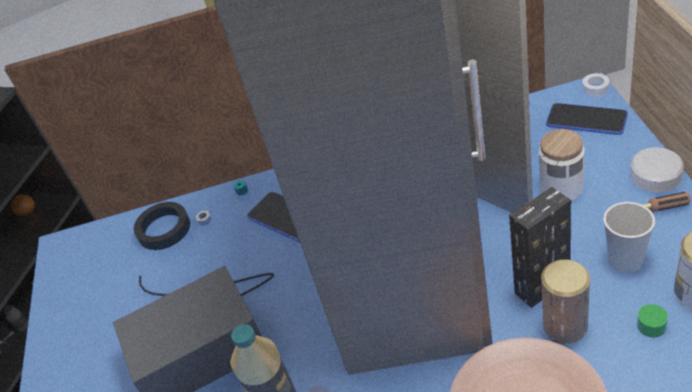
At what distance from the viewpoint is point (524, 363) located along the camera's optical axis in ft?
3.640

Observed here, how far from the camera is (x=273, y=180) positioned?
151.7 cm

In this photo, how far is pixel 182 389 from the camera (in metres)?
1.182

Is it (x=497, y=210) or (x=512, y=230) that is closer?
(x=512, y=230)

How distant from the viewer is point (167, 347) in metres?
1.157

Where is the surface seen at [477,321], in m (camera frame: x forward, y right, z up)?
(1.092, 0.190, -0.180)

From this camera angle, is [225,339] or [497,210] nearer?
[225,339]

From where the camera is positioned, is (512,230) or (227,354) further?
(227,354)

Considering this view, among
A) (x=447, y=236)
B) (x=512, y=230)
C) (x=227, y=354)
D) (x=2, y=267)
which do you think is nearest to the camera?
(x=447, y=236)

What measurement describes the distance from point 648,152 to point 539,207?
1.187ft

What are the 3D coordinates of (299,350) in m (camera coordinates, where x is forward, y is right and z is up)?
(1.214, -0.074, -0.247)

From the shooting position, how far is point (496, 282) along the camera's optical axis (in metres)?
1.233

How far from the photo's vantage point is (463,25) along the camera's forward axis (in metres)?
1.113

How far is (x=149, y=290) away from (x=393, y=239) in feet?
1.948

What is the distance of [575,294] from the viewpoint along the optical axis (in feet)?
3.426

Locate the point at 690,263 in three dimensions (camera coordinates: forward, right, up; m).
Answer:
(1.061, 0.483, -0.094)

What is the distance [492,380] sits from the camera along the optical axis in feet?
3.619

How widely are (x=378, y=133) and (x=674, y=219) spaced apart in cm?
66.2

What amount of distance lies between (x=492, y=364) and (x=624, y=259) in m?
0.267

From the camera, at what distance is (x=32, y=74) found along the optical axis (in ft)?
5.436

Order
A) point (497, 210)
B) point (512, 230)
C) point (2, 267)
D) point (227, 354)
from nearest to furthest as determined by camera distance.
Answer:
point (512, 230), point (227, 354), point (497, 210), point (2, 267)

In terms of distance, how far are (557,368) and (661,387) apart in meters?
0.141

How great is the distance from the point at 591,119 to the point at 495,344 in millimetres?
548
